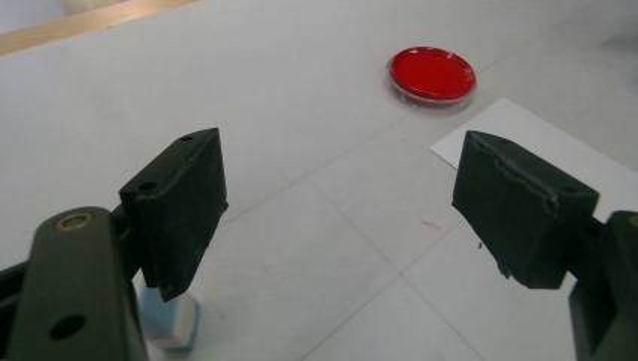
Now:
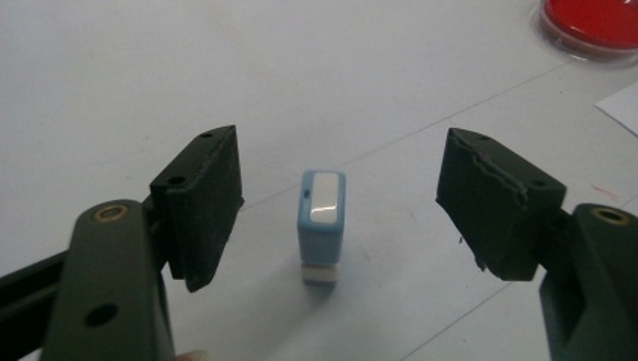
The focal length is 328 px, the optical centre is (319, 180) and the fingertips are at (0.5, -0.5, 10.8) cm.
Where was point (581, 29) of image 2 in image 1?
[418, 87]
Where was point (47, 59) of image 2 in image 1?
out of view
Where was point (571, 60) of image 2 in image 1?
[413, 111]
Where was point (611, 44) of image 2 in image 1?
[442, 96]
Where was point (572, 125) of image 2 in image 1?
[410, 169]
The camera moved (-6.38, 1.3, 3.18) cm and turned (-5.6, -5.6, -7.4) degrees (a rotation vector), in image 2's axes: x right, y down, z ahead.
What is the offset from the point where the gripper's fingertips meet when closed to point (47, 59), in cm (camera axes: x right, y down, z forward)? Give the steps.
Same point in image 1: out of view, so can't triangulate
Depth by eye ≈ 21.9 cm
Right of the camera ≈ -18.4 cm
Down from the camera ≈ -8.2 cm
From the fingertips = (right, down, depth) - fingertips = (-18.4, -8.2, 21.9) - (0.5, -0.5, 10.8) = (-18.9, -7.7, 11.1) cm
Between the fingers? no
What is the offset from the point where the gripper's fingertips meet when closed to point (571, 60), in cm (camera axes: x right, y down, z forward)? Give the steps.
Same point in image 1: (413, 111)
Lens distortion: small
Corrected for the turn = (413, 111) rotated by (5.6, 5.6, 7.4) degrees = (462, 89)
Shift in x = 462 - 571 = -109 px
Pixels from centre = 462 - 319 = 143 px
Depth = (focal length * move right - pixels from centre * move ahead) / shift = (328 * (-6.38) - 143 * 3.18) / (-109) = (-2092.64 - 454.74) / (-109) = -2547.38 / (-109) = 23.4 cm
Right of the camera ≈ 18.2 cm
Down from the camera ≈ -8.6 cm
From the fingertips = (right, down, depth) - fingertips = (18.2, -8.6, 23.4) - (0.5, -0.5, 10.8) = (17.7, -8.1, 12.6) cm
Between the fingers? no
